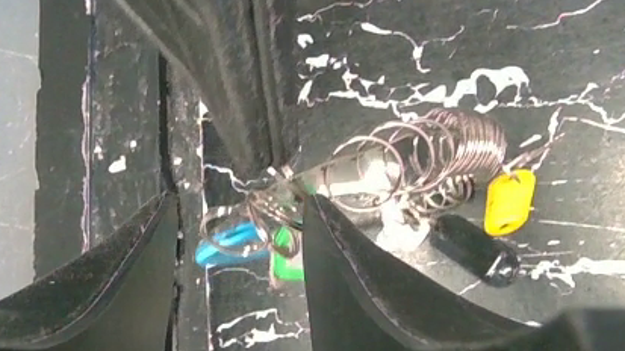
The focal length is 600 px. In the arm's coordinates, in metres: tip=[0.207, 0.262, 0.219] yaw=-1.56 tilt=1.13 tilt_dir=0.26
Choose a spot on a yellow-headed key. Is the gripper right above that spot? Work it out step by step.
Yellow-headed key: at (509, 200)
Spot straight below the gripper: (409, 234)
Offset right in the image: about 0.052 m
Offset up in the image: about 0.015 m
Image right, in the arm's axes = (cos(yaw), sin(yaw)) = (cos(-1.56), sin(-1.56)) = (0.011, -1.000)
Image up, in the arm's axes = (-sin(yaw), cos(yaw)) = (1.000, 0.011)
Move = offset right * image right + offset up * image up = 0.052 * (0.011, -1.000) + 0.015 * (1.000, 0.011) = (0.016, -0.052) m
New position = tip + move = (0.207, 0.262) + (0.016, -0.052) = (0.223, 0.210) m
Length of the move = sqrt(0.016^2 + (-0.052)^2) = 0.054 m
Lined up (within 0.02 m)? 0.054 >= 0.02, so no
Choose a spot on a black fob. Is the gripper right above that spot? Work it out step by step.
Black fob: at (463, 245)
Spot straight below the gripper: (409, 234)
Offset right in the image: about 0.027 m
Offset up in the image: about -0.006 m
Image right, in the arm's axes = (cos(yaw), sin(yaw)) = (cos(-1.56), sin(-1.56)) = (0.011, -1.000)
Image up, in the arm's axes = (-sin(yaw), cos(yaw)) = (1.000, 0.011)
Move = offset right * image right + offset up * image up = 0.027 * (0.011, -1.000) + (-0.006) * (1.000, 0.011) = (-0.006, -0.027) m
New position = tip + move = (0.207, 0.262) + (-0.006, -0.027) = (0.201, 0.235) m
Length of the move = sqrt((-0.006)^2 + (-0.027)^2) = 0.028 m
Lined up (within 0.02 m)? 0.028 >= 0.02, so no
